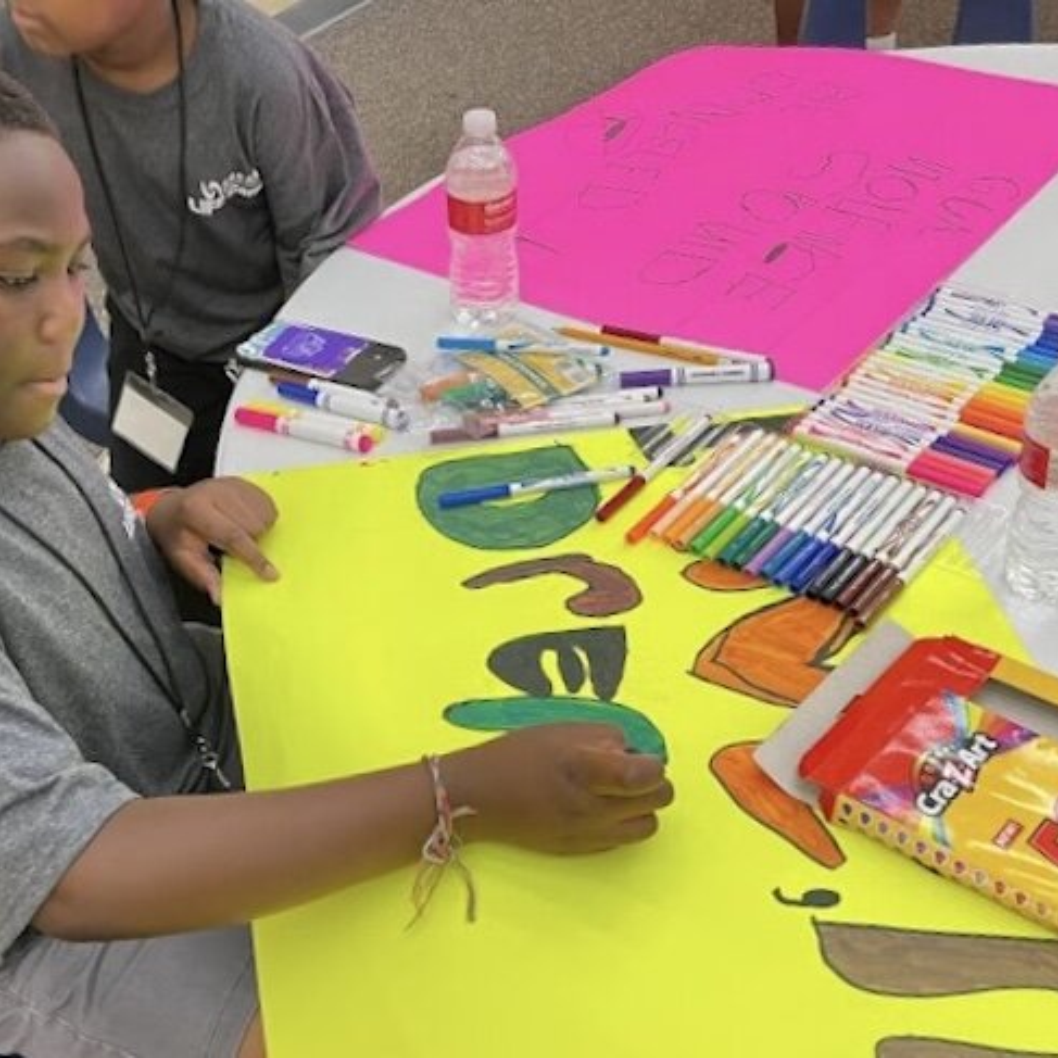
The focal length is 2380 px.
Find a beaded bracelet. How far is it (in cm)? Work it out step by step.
Location: (442, 848)
Opposite edges: (416, 922), (435, 754)
Apparent size = sqrt((435 - 416)^2 + (922 - 754)^2) = 169 px
Physical size ≈ 9.7 cm
Distance from the camera = focal length * physical size / apparent size = 2380 * 9.7 / 169 = 136.6 cm
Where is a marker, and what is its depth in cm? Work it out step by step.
Location: (531, 487)
Opposite edges: (437, 500), (633, 470)
Apparent size = sqrt((633 - 437)^2 + (500 - 470)^2) = 198 px
Physical size ≈ 13.6 cm
Distance from the camera = focal length * physical size / apparent size = 2380 * 13.6 / 198 = 163.5 cm
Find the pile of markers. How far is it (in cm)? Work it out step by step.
Location: (807, 520)
Opposite edges: (646, 472), (941, 542)
Apparent size = sqrt((941 - 646)^2 + (542 - 472)^2) = 303 px
Physical size ≈ 20.2 cm
Distance from the camera = focal length * physical size / apparent size = 2380 * 20.2 / 303 = 158.7 cm
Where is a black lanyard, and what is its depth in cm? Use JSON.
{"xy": [66, 563], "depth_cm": 153.0}
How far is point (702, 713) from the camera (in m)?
1.45
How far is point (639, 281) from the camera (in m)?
1.88
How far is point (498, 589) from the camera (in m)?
1.56
